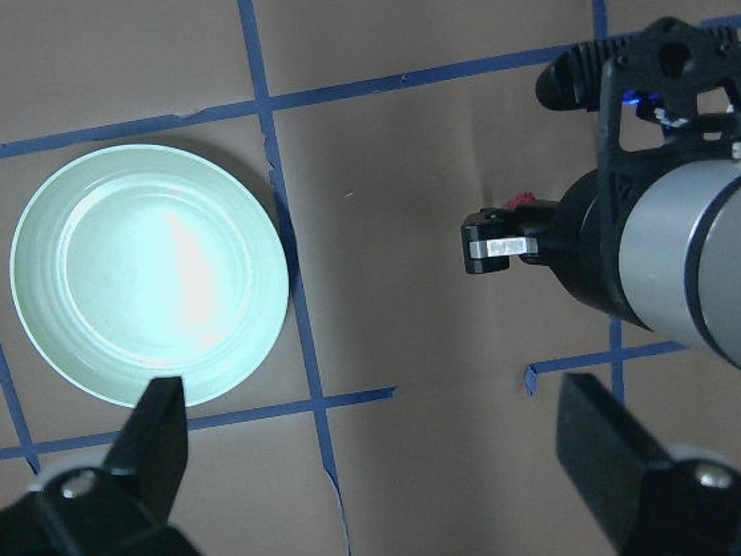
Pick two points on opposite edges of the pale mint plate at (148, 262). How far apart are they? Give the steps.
True size ≈ 19.6 cm
Opposite edges: (11, 275), (288, 275)
Size in pixels = 288 - 11 = 277 px
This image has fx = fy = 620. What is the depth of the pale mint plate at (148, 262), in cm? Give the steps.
Distance = focal length · true size / size in pixels = 620 · 19.6 / 277 = 43.9 cm
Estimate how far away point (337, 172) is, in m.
0.450
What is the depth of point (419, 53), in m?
0.429
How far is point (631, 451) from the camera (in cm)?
11.1
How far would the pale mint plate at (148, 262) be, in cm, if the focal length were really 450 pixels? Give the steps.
Distance = focal length · true size / size in pixels = 450 · 19.6 / 277 = 31.8 cm
